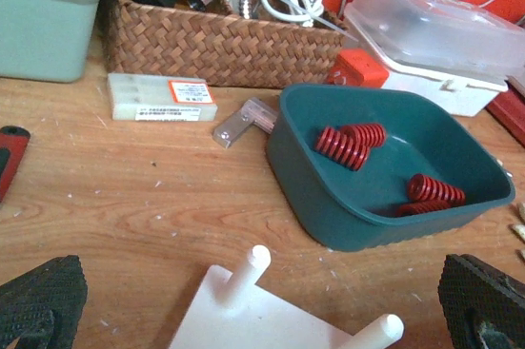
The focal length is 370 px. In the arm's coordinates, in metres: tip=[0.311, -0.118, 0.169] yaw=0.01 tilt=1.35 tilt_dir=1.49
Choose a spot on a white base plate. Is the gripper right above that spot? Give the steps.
White base plate: at (270, 333)
Spot straight below the gripper: below the picture
Gap right in the picture ~ 0.057 m
Gap up in the picture ~ 0.050 m
Picture right, in the arm's axes = (cos(yaw), sin(yaw)) = (cos(0.01), sin(0.01)) = (1.000, 0.010)
Picture up, in the arm's axes = (-sin(yaw), cos(yaw)) = (-0.010, 1.000)
Move = gap right * picture right + gap up * picture up = 0.057 * (1.000, 0.010) + 0.050 * (-0.010, 1.000) = (0.057, 0.051) m
Goal = tip + move = (0.311, -0.118) + (0.057, 0.051) = (0.368, -0.067) m
Distance to move = sqrt(0.057**2 + 0.051**2) = 0.076 m
Lined up (within 0.02 m)? 0.076 >= 0.02, so no
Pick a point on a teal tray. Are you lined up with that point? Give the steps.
Teal tray: at (344, 207)
Spot straight below the gripper: below the picture
Gap right in the picture ~ 0.099 m
Gap up in the picture ~ 0.129 m
Picture right, in the arm's axes = (cos(yaw), sin(yaw)) = (cos(0.01), sin(0.01)) = (1.000, 0.010)
Picture up, in the arm's axes = (-sin(yaw), cos(yaw)) = (-0.010, 1.000)
Move = gap right * picture right + gap up * picture up = 0.099 * (1.000, 0.010) + 0.129 * (-0.010, 1.000) = (0.098, 0.130) m
Goal = tip + move = (0.311, -0.118) + (0.098, 0.130) = (0.409, 0.012) m
Distance to move = sqrt(0.098**2 + 0.130**2) = 0.163 m
Lined up (within 0.02 m)? 0.163 >= 0.02, so no
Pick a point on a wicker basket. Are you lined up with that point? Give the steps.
Wicker basket: at (230, 50)
Spot straight below the gripper: below the picture
Gap right in the picture ~ -0.003 m
Gap up in the picture ~ 0.302 m
Picture right, in the arm's axes = (cos(yaw), sin(yaw)) = (cos(0.01), sin(0.01)) = (1.000, 0.010)
Picture up, in the arm's axes = (-sin(yaw), cos(yaw)) = (-0.010, 1.000)
Move = gap right * picture right + gap up * picture up = -0.003 * (1.000, 0.010) + 0.302 * (-0.010, 1.000) = (-0.006, 0.302) m
Goal = tip + move = (0.311, -0.118) + (-0.006, 0.302) = (0.305, 0.184) m
Distance to move = sqrt((-0.006)**2 + 0.302**2) = 0.302 m
Lined up (within 0.02 m)? 0.302 >= 0.02, so no
